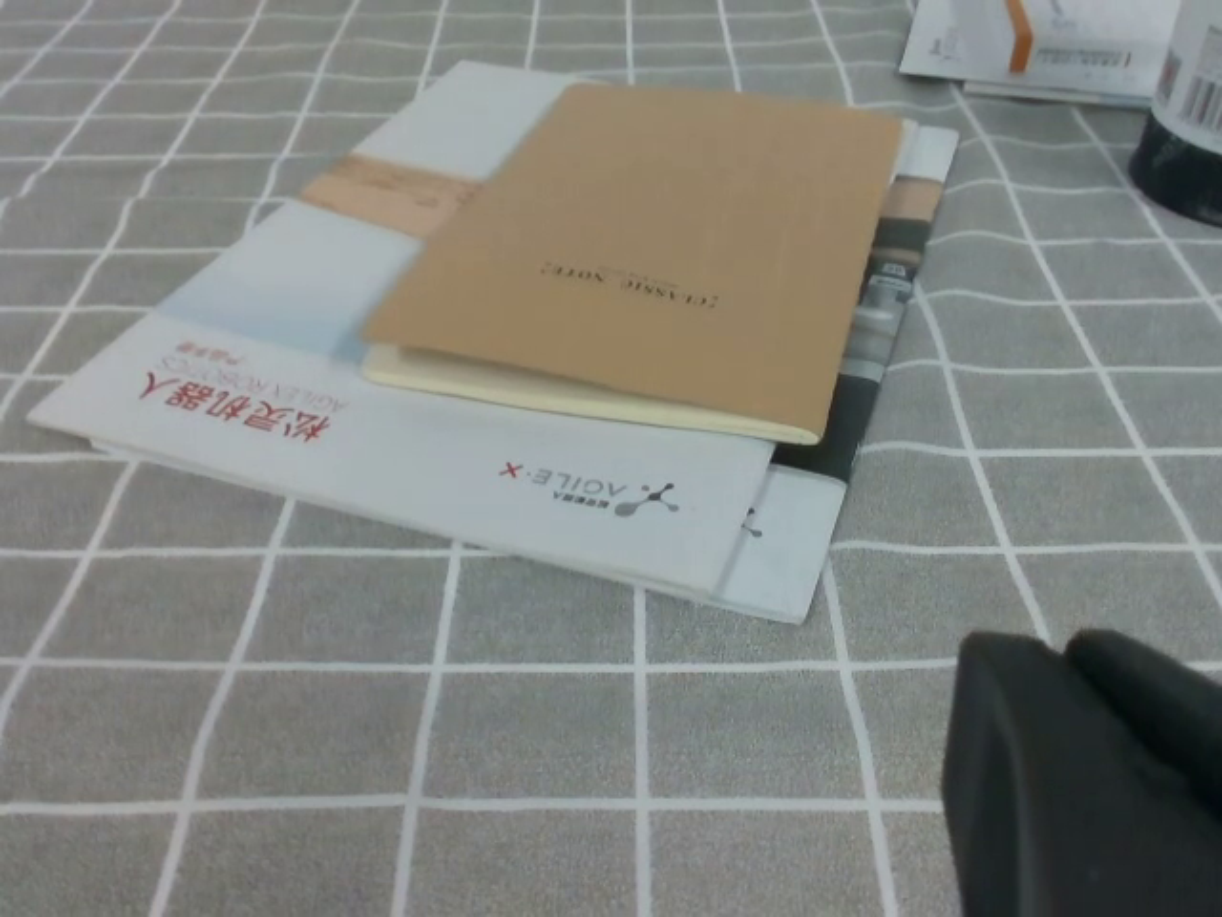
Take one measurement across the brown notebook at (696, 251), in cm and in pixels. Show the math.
True span ≈ 14.1 cm
Endpoints: (470, 200), (858, 288)
Apparent span = sqrt((858 - 470)^2 + (288 - 200)^2) = 398 px
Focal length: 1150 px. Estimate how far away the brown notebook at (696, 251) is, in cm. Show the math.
Depth = focal length * true span / apparent span = 1150 * 14.1 / 398 = 40.7 cm
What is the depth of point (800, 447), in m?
0.327
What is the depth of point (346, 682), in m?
0.273
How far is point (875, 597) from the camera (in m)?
0.289
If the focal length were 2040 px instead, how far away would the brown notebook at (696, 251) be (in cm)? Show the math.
Depth = focal length * true span / apparent span = 2040 * 14.1 / 398 = 72.3 cm
